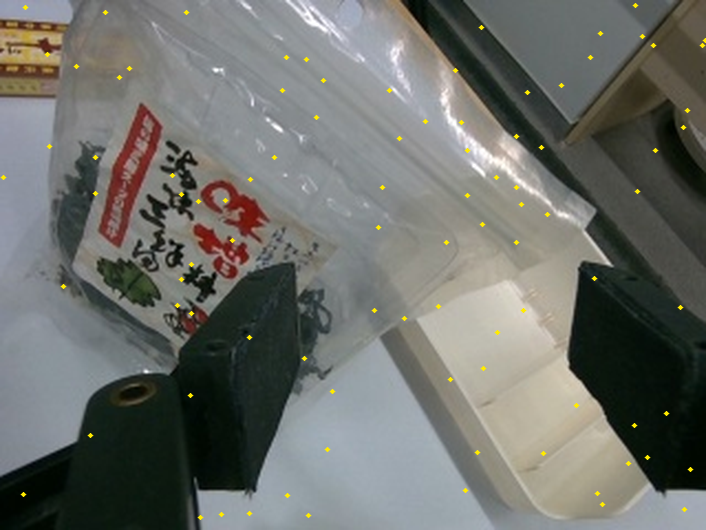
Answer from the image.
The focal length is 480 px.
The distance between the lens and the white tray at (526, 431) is 35.9 centimeters.
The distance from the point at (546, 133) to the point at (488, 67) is 30.8 centimeters.
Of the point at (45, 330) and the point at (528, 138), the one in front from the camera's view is the point at (45, 330).
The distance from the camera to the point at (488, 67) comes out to 159.0 centimeters.
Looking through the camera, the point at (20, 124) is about 38.9 centimeters away.
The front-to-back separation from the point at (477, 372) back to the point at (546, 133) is 112.9 centimeters.
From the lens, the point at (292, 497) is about 30.5 centimeters away.
